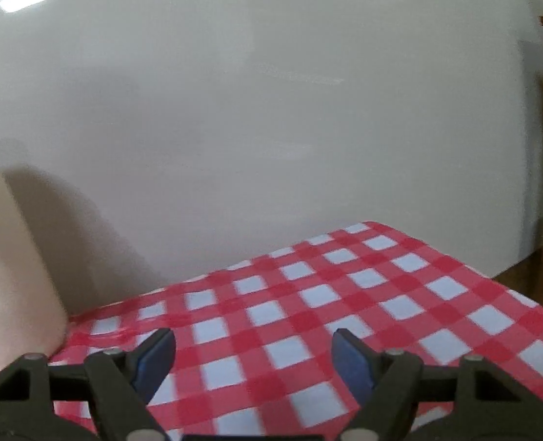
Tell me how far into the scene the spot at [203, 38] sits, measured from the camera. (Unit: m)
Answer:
about 0.405 metres
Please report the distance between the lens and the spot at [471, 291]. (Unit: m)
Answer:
about 0.304 metres
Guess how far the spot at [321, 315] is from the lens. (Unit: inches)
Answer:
about 12.8 inches
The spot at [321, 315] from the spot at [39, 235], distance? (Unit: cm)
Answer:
about 35.0 centimetres
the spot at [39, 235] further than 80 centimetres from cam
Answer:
no
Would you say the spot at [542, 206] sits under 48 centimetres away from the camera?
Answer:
no
